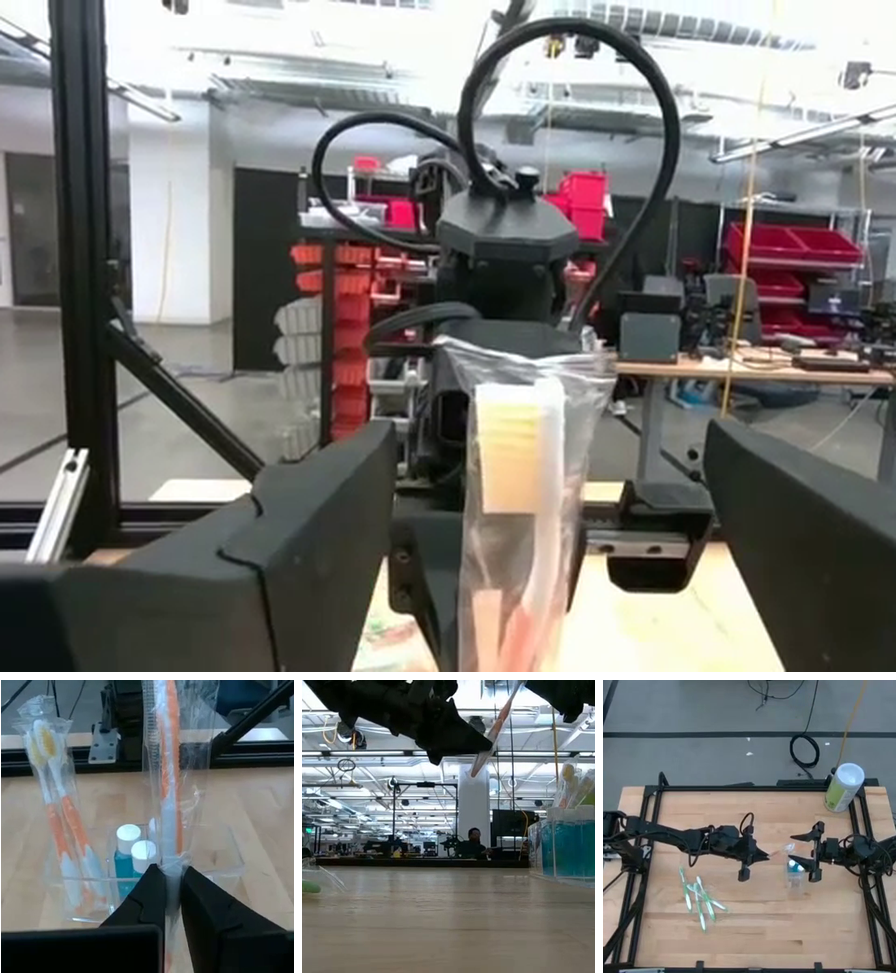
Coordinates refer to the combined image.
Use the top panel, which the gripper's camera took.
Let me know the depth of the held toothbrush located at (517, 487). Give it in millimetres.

115

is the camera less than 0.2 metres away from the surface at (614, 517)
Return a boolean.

False

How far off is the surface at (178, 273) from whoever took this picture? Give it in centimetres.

480.9

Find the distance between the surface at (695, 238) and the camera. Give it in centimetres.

482.2

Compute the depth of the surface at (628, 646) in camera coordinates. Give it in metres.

0.495

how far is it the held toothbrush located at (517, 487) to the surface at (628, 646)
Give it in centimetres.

46.7

